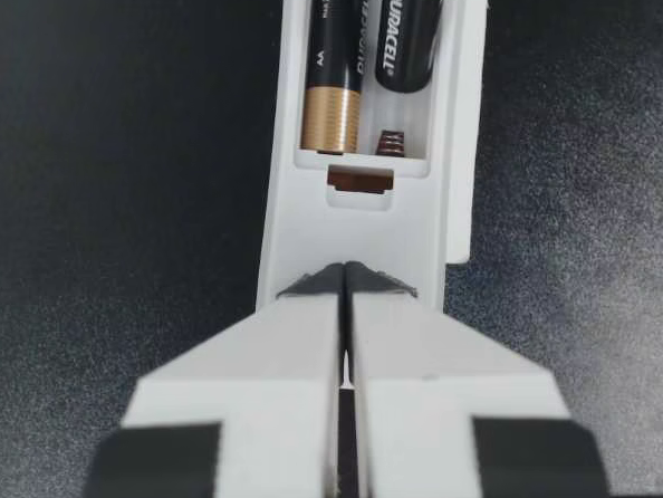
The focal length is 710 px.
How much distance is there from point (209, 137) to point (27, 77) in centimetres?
5.2

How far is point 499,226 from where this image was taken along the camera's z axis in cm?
19.0

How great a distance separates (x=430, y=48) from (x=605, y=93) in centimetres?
5.8

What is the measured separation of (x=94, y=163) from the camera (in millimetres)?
193

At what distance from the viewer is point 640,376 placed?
0.617ft

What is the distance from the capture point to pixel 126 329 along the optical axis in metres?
0.193

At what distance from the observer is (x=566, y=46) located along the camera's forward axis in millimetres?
190

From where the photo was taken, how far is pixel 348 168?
16.8 cm

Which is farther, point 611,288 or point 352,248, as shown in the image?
point 611,288

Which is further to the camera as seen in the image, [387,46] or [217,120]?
[217,120]

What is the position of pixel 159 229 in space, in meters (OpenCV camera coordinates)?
(-0.046, -0.005, 0.193)

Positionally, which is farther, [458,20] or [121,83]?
[121,83]

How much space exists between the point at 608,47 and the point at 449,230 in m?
0.066

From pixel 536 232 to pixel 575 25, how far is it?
57 mm

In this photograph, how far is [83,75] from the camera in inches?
7.64

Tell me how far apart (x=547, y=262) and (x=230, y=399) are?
5.61 inches

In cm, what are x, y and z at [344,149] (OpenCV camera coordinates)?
(0.3, -2.4, 16.8)

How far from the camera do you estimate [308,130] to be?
0.551 ft

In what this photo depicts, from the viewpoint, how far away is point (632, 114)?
190 millimetres

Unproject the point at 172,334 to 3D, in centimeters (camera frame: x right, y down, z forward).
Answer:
(-4.3, 2.3, 19.2)
